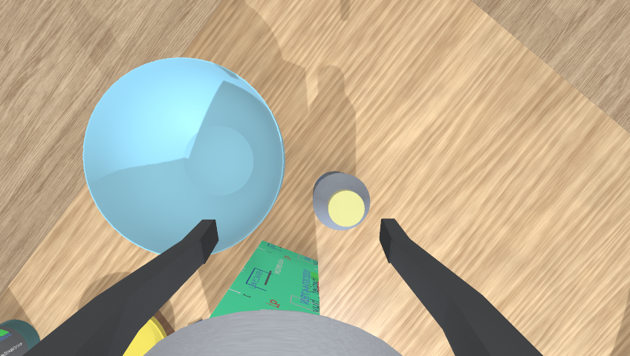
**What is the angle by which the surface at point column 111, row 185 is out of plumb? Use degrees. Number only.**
7

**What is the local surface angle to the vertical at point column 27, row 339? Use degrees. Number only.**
1

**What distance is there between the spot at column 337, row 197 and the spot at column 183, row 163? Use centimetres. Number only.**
22

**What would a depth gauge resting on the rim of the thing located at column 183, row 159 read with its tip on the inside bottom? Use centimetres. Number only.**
9

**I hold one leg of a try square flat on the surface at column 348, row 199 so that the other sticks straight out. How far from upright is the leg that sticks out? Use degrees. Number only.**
0

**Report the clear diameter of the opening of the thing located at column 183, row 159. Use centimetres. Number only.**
18

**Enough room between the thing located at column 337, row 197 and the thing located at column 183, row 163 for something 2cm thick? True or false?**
true

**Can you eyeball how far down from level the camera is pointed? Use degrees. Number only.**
87

